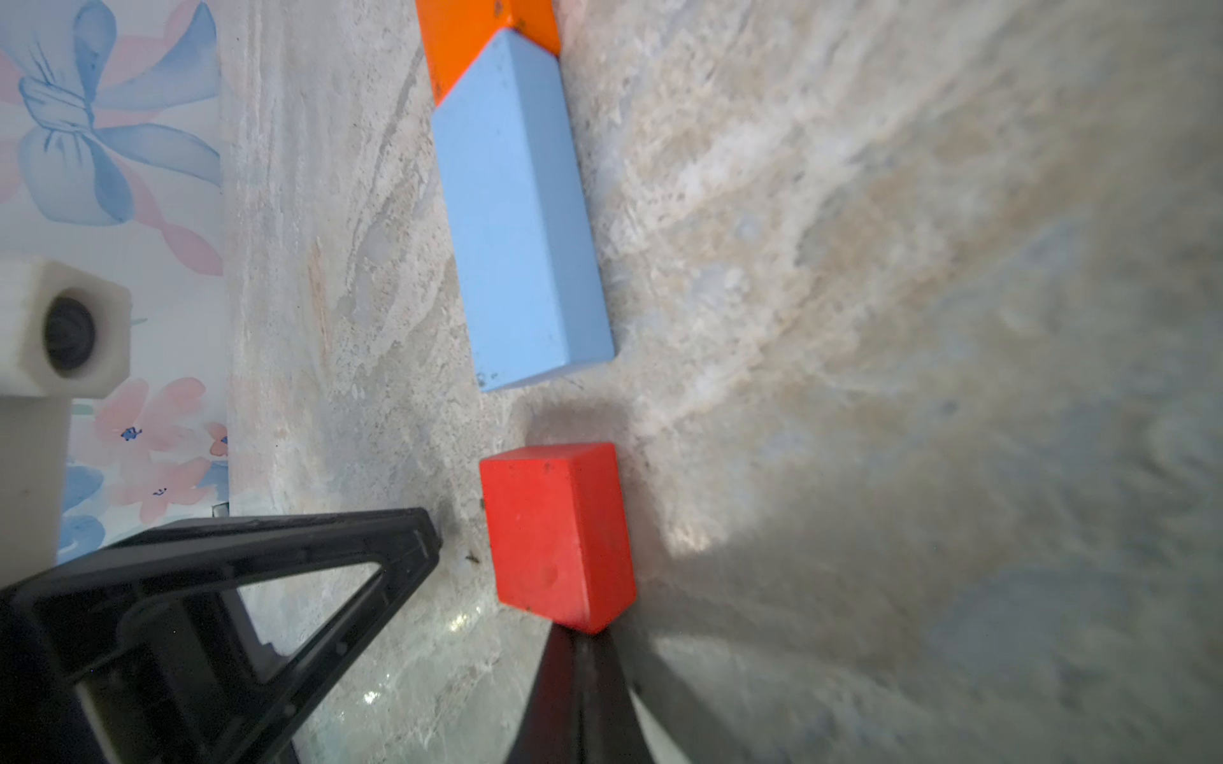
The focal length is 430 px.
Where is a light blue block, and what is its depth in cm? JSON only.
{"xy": [503, 139], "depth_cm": 8.2}
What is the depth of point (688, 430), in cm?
7.8
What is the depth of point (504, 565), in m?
0.092
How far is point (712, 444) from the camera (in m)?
0.075
